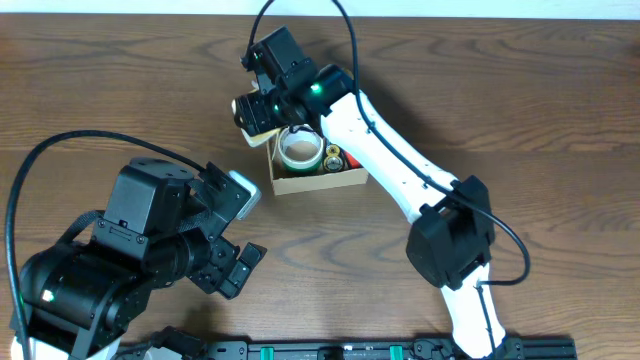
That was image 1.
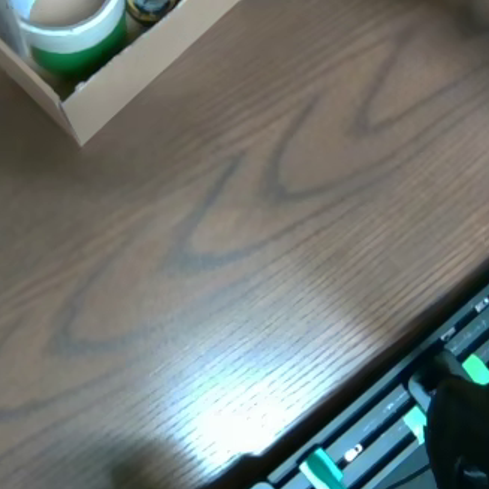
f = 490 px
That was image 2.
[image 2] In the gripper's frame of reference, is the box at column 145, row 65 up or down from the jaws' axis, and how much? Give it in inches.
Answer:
Estimate: 1.0 in up.
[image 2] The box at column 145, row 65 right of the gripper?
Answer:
No.
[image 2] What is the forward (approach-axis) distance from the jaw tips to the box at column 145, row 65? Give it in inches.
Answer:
It's 12.1 in.
